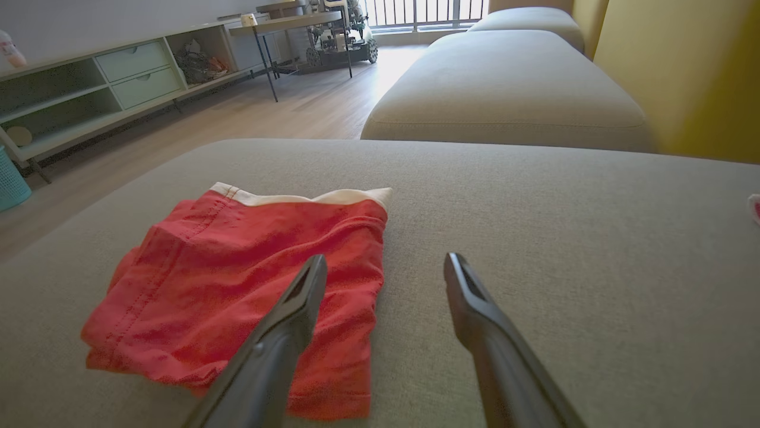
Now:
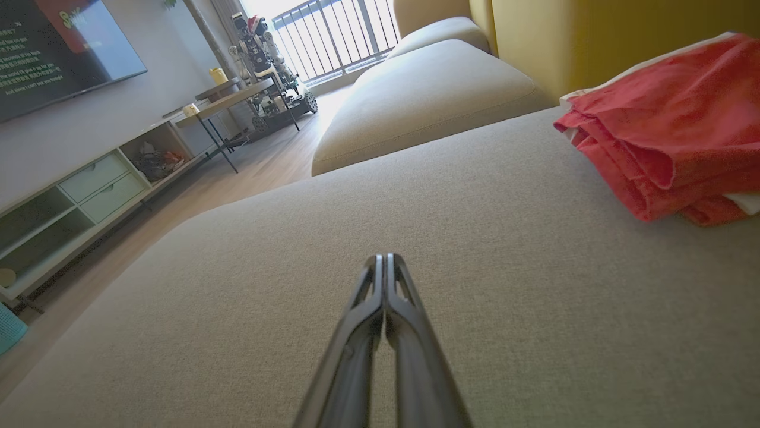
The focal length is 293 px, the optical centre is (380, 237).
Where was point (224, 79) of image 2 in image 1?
[291, 0]
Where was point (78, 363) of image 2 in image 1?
[57, 278]
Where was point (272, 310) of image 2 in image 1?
hidden
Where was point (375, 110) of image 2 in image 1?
[453, 84]
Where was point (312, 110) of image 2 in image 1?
[371, 60]
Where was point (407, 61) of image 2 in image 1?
[496, 40]
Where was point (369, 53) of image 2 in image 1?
[448, 18]
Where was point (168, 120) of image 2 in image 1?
[223, 24]
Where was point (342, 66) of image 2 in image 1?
[415, 23]
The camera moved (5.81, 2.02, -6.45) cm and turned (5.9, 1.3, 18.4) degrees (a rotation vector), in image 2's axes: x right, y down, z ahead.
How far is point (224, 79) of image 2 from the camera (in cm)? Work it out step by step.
In image 1: (291, 0)
Lens distortion: small
Corrected for the turn = (291, 0) rotated by (-5.9, -1.3, -18.4) degrees = (228, 82)
Shift in x = 228 - 224 = 4 px, too small to triangulate
Depth by eye ≈ 288.2 cm
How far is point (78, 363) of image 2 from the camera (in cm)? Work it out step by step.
In image 1: (57, 278)
Lens distortion: too large to triangulate
Depth by eye ≈ 31.8 cm
